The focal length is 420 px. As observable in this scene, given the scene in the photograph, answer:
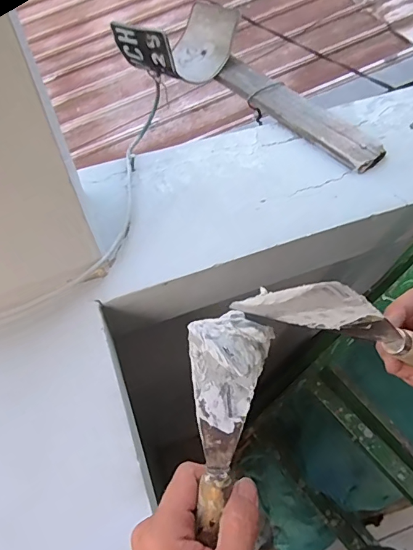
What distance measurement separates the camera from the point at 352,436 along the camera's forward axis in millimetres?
779

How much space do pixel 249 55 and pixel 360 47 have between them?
642mm

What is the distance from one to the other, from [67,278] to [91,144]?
193.2 cm

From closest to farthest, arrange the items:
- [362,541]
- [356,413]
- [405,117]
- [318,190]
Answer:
[318,190]
[405,117]
[356,413]
[362,541]

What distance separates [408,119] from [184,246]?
412mm

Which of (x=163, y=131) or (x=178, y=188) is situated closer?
(x=178, y=188)

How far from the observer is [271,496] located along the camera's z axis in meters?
1.05

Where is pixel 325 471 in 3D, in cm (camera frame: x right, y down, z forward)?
(24.5, 40.4, 86.9)

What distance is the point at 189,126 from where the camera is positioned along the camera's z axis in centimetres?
218.6

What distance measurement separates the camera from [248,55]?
8.472ft

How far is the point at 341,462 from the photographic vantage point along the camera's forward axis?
864 millimetres

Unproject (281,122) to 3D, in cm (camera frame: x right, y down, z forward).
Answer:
(11.4, -23.2, 64.4)

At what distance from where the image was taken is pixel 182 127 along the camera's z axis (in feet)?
7.23

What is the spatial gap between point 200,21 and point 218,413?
2.331 feet

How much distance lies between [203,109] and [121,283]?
1.98 meters

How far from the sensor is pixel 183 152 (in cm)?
62.0

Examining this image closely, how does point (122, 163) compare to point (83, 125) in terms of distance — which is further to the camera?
point (83, 125)

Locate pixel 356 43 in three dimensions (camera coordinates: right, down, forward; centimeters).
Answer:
(83.8, -129.2, 236.3)

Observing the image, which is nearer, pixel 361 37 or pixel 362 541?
pixel 362 541

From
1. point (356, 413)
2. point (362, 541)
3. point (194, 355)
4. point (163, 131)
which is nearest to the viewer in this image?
point (194, 355)

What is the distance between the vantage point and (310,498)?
0.98 metres

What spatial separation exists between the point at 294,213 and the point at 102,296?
0.867 ft

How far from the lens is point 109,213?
0.55 m
